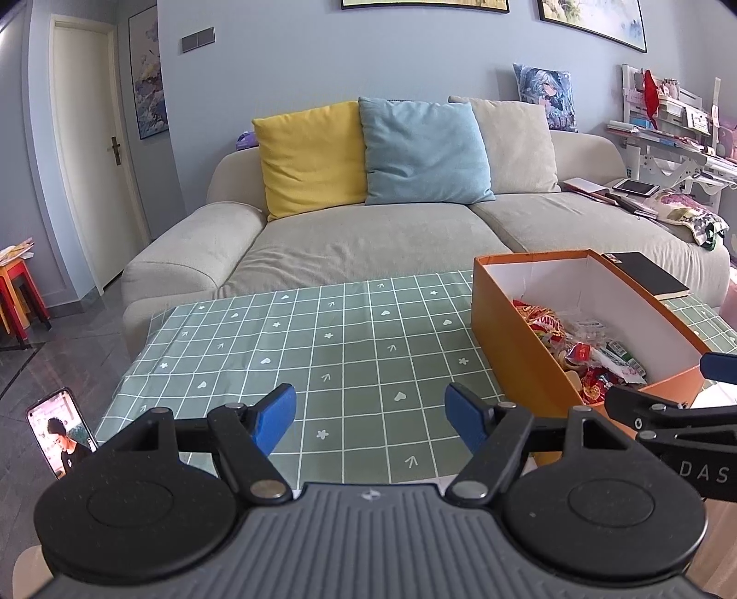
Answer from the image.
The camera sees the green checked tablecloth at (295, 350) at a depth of 20in.
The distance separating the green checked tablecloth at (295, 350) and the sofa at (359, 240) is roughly 17in.
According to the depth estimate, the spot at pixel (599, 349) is 16in from the camera.
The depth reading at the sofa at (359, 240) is 34in.
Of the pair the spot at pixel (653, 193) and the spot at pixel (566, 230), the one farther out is the spot at pixel (653, 193).
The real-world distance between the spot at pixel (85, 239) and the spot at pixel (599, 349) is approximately 108in.
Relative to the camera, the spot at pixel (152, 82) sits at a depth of 72in.
